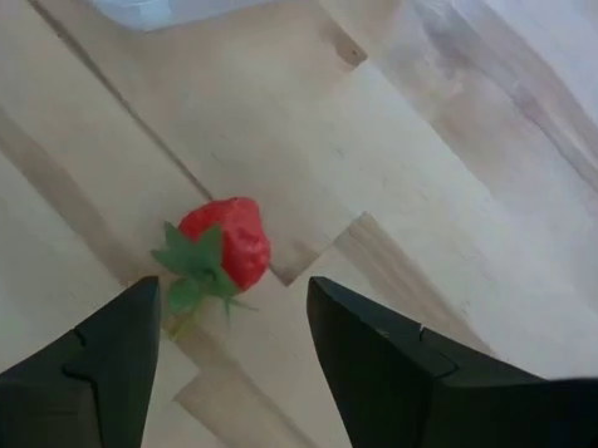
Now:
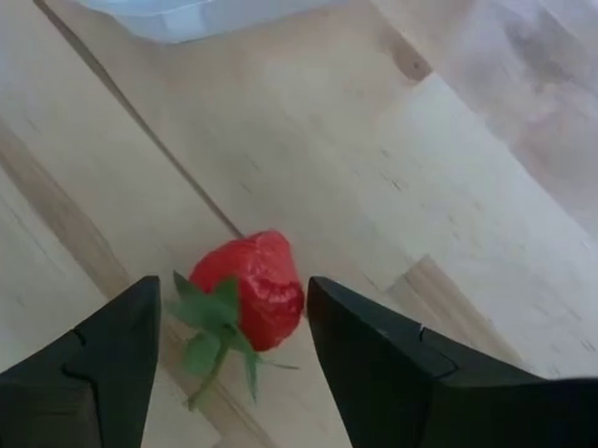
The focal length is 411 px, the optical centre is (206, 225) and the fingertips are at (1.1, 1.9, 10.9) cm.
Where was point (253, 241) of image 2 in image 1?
[230, 204]
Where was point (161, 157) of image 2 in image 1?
[139, 130]
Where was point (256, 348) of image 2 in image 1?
[233, 288]
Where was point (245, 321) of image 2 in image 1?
[225, 266]
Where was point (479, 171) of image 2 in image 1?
[405, 141]
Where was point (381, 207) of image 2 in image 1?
[328, 172]
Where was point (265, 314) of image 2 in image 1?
[241, 261]
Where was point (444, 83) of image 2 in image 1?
[376, 68]
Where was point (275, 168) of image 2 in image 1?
[240, 139]
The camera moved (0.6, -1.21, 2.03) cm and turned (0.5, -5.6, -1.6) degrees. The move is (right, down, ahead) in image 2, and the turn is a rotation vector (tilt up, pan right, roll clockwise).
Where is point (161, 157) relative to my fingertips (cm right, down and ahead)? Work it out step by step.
Same point in image 1: (139, 130)
Lens distortion: small
With the camera's turn undone = (139, 130) rotated by (-0.5, 5.6, 1.6) degrees = (182, 134)
Shift in y = 134 - 157 = -23 px
Pixels from centre = 134 - 225 = -91 px
Depth = (focal length × move down - pixels from centre × move ahead) / shift = (411 × (-1.21) - (-91) × 2.03) / (-23) = (-497.31 - (-184.73)) / (-23) = -312.58 / (-23) = 13.6 cm
Right of the camera = (x - centre x) × depth / focal length = (161 - 206) × 13.6 / 411 = -1.5 cm
Down from the camera = (y - centre y) × depth / focal length = (157 - 225) × 13.6 / 411 = -2.3 cm
From the fingertips = (right, down, depth) - fingertips = (-1.5, -2.3, 13.6) - (1.1, 1.9, 10.9) = (-2.6, -4.2, 2.7) cm
Would the fingertips close on that exact spot? no
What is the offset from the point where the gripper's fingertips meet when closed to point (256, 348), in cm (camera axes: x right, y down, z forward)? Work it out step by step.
Same point in image 1: (233, 288)
Lens distortion: small
With the camera's turn undone = (233, 288) rotated by (-0.5, 5.6, 1.6) degrees = (272, 294)
Shift in y = 294 - 348 = -54 px
Pixels from centre = 294 - 225 = 69 px
Depth = (focal length × move down - pixels from centre × move ahead) / shift = (411 × (-1.21) - 69 × 2.03) / (-54) = (-497.31 - 140.07) / (-54) = -637.38 / (-54) = 11.8 cm
Right of the camera = (x - centre x) × depth / focal length = (256 - 206) × 11.8 / 411 = 1.4 cm
Down from the camera = (y - centre y) × depth / focal length = (348 - 225) × 11.8 / 411 = 3.5 cm
From the fingertips = (right, down, depth) - fingertips = (1.4, 3.5, 11.8) - (1.1, 1.9, 10.9) = (0.3, 1.6, 0.9) cm
Would the fingertips close on that exact spot? no
